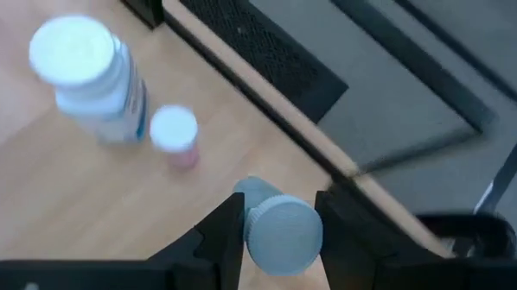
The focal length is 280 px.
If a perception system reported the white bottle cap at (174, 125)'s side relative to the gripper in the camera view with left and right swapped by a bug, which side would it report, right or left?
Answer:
right
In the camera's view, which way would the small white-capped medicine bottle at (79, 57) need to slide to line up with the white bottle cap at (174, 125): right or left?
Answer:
right
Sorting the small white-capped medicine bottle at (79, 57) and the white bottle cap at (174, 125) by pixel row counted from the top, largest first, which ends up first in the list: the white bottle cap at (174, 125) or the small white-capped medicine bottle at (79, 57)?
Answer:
the white bottle cap
